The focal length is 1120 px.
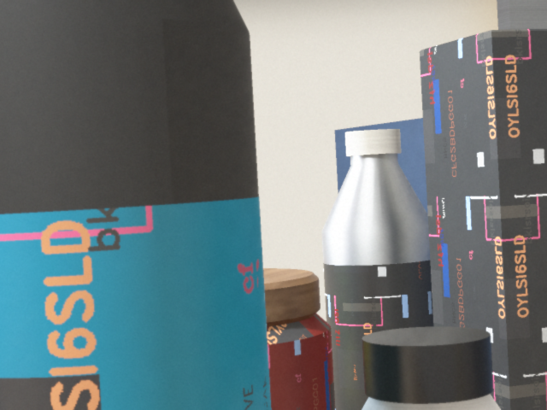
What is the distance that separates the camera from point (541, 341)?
17.58 inches

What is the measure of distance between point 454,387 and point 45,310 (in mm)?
95

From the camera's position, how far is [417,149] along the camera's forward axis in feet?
3.926

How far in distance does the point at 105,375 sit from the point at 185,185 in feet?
0.130

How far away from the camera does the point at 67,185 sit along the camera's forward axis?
0.209 metres

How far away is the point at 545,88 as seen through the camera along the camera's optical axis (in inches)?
17.57

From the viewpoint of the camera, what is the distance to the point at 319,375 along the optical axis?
0.390 m

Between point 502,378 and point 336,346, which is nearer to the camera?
point 502,378

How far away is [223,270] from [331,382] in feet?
0.610

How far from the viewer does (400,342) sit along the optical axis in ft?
0.838

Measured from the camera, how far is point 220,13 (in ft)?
0.750

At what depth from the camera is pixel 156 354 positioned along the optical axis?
0.702 ft

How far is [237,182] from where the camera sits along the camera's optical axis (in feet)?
0.754

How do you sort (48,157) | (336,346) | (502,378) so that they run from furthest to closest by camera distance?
1. (336,346)
2. (502,378)
3. (48,157)

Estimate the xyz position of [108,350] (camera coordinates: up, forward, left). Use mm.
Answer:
(-28, 211, 31)

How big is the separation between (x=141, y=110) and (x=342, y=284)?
15.44 inches

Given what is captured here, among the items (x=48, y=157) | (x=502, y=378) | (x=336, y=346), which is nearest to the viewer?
(x=48, y=157)

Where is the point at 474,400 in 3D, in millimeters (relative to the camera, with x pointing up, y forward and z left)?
(-44, 254, -46)

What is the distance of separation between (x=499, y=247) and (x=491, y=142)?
0.042 meters

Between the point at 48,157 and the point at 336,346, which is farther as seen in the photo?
the point at 336,346

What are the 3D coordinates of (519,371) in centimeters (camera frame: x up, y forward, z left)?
(-6.6, 44.3, -9.7)

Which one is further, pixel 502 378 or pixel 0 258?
pixel 502 378

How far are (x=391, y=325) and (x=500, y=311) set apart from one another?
0.478 feet
